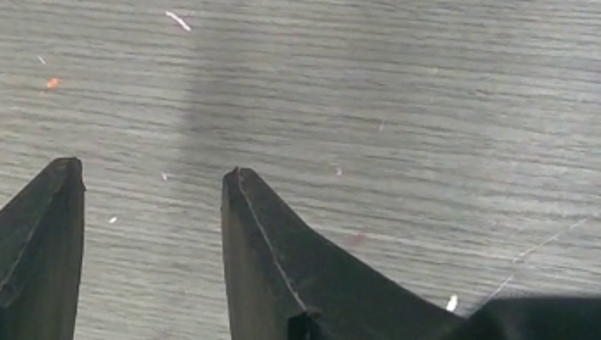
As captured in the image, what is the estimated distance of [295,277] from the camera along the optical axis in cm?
9.1

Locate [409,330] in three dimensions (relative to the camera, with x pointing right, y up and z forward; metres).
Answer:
(0.010, -0.015, 0.075)

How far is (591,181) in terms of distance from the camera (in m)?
0.24

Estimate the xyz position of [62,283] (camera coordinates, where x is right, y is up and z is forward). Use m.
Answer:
(-0.036, -0.017, 0.113)

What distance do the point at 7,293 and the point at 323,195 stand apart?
0.17 m

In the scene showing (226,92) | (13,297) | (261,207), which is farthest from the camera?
(226,92)

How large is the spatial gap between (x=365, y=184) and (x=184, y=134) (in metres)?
0.06

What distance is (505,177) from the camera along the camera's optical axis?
24.5 centimetres

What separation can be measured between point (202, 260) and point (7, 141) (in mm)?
78

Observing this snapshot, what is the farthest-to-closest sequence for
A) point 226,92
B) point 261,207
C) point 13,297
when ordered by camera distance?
point 226,92 → point 261,207 → point 13,297

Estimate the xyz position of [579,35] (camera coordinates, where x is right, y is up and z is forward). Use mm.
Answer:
(80, 40, 237)

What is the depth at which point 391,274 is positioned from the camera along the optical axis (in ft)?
0.82

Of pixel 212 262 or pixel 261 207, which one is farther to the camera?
pixel 212 262

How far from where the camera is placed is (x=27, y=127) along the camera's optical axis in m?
0.25

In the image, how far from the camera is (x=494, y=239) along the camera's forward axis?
0.814 feet

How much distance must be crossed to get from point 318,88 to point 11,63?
4.07 inches

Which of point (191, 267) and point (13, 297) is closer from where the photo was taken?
point (13, 297)

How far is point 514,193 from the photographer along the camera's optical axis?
0.25 meters

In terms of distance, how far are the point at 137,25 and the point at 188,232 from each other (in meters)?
0.07

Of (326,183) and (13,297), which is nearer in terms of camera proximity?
(13,297)

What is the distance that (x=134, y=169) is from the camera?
0.25 metres

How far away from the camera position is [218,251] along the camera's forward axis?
0.25 m

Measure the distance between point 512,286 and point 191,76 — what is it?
0.387ft
